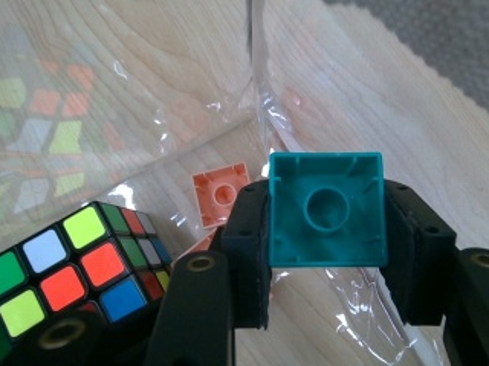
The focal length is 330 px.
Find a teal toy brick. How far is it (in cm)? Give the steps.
Location: (327, 209)
Opposite edges: (327, 153), (327, 266)
Span in the image = 266 - 153 = 113 px
Actual span ≈ 3.2 cm
Distance from the camera = focal length · actual span / span in the image = 330 · 3.2 / 113 = 9.3 cm
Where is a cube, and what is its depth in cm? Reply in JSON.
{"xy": [71, 273], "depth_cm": 13.7}
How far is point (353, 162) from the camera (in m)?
0.094
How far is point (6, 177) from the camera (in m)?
0.200
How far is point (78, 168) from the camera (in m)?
0.203
